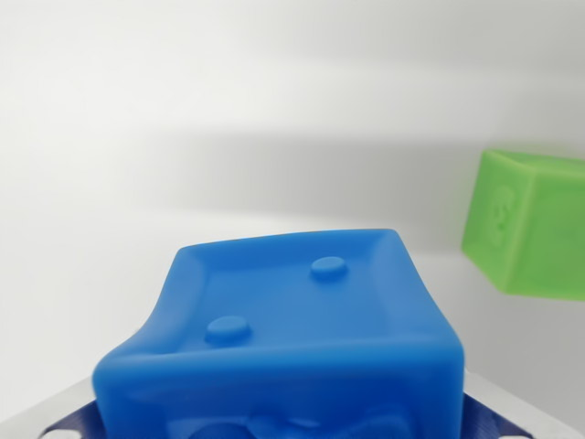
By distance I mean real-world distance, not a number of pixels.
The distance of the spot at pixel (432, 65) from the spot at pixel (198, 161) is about 12.3 cm.
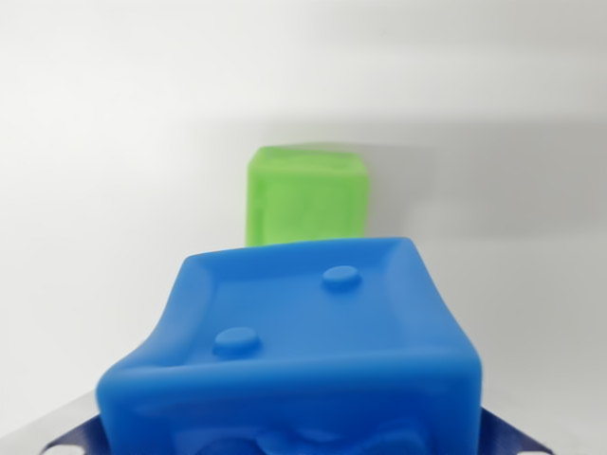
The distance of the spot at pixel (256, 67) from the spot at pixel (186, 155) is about 5.9 cm.
